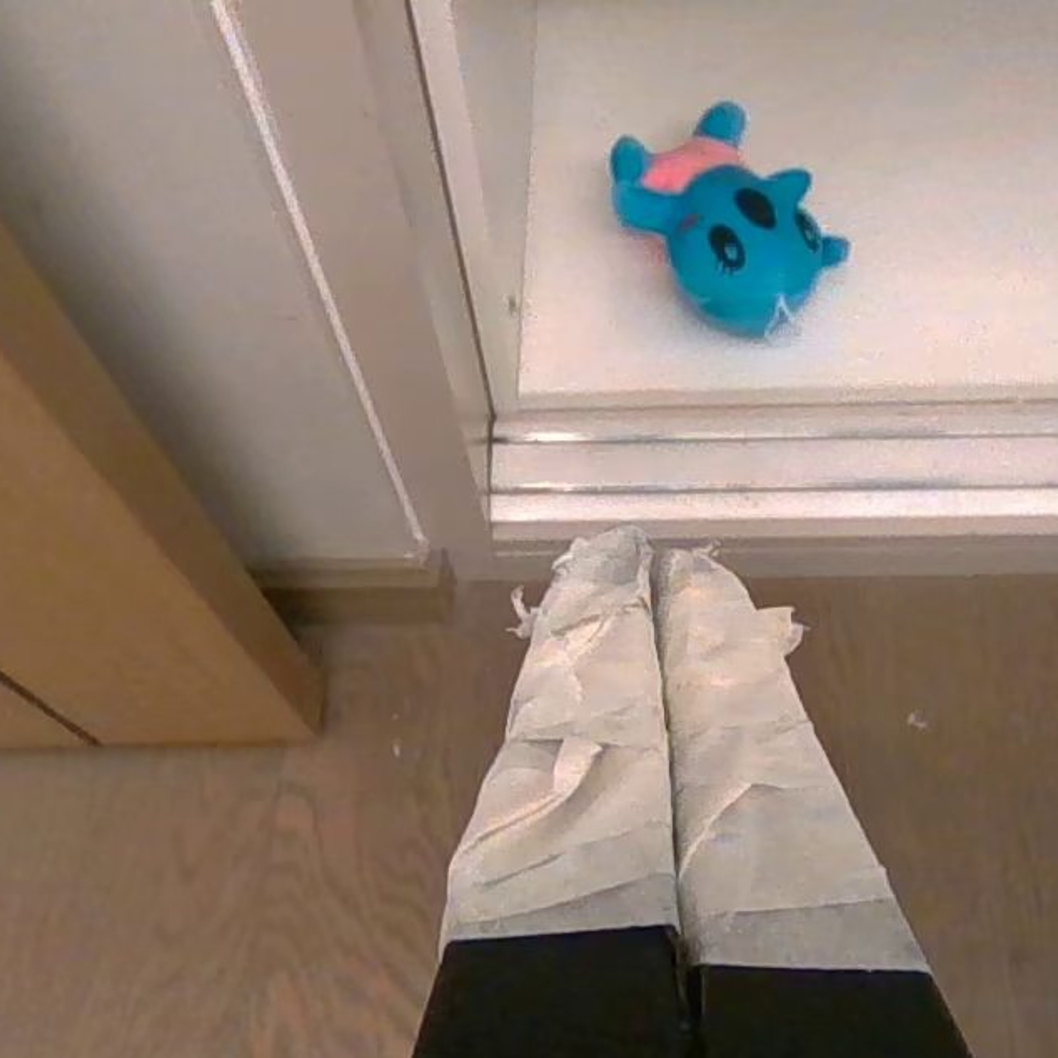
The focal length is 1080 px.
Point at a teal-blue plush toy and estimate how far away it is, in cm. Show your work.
Location: (741, 236)
Opposite edges: (673, 148), (804, 302)
Apparent size = sqrt((804 - 673)^2 + (302 - 148)^2) = 202 px
Physical size: about 13.9 cm
Distance = focal length * physical size / apparent size = 1080 * 13.9 / 202 = 74.3 cm
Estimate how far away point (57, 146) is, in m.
0.413
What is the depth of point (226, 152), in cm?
42.0
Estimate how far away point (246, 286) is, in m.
0.485
